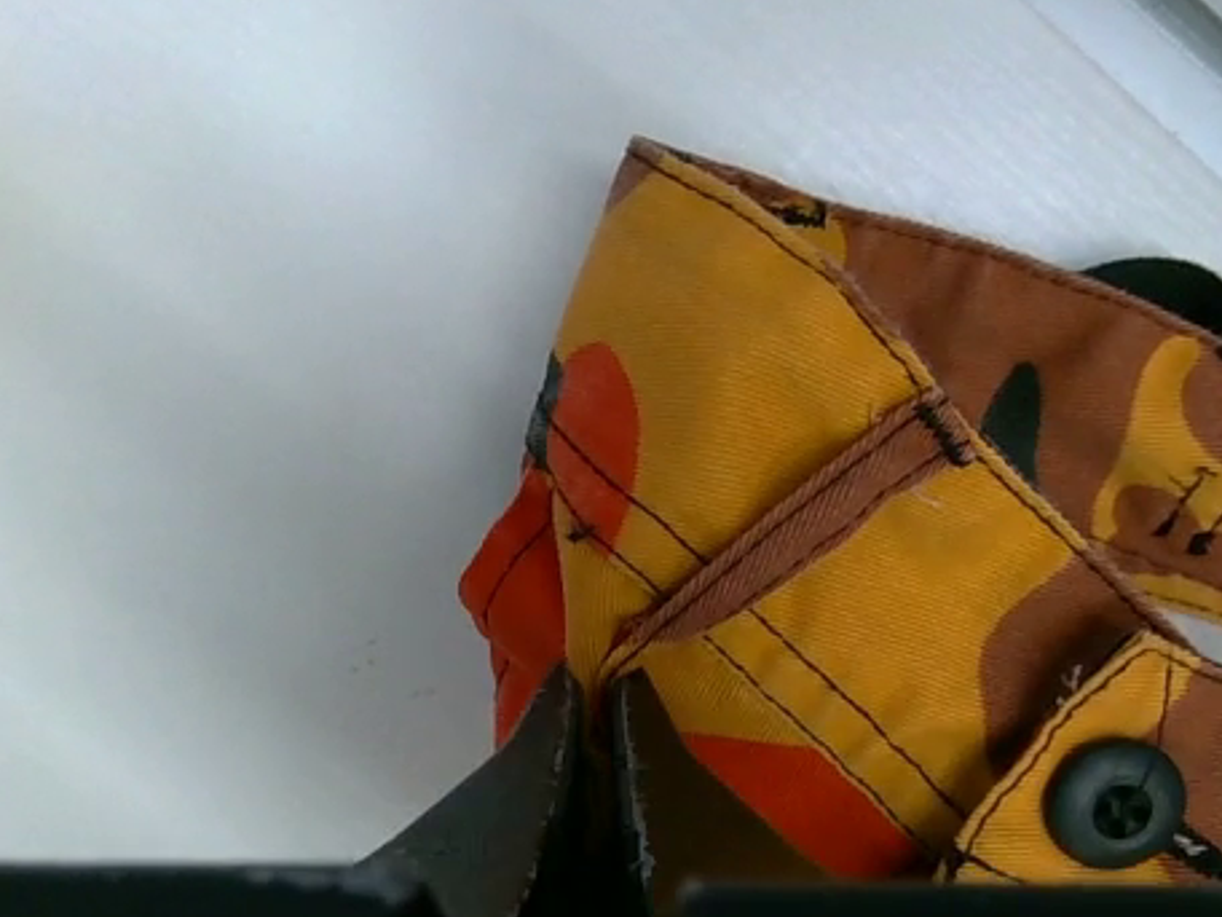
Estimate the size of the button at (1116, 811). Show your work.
Real span ≈ 2.0 cm
Opposite edges: (1116, 738), (1116, 867)
Span in the image = 867 - 738 = 129 px
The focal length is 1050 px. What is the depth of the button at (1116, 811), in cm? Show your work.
Depth = focal length * real span / span in the image = 1050 * 2.0 / 129 = 16.3 cm
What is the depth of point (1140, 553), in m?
0.175
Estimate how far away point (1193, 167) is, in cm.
17.9
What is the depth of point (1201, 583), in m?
0.176
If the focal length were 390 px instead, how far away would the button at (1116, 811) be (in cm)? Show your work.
Depth = focal length * real span / span in the image = 390 * 2.0 / 129 = 6.0 cm
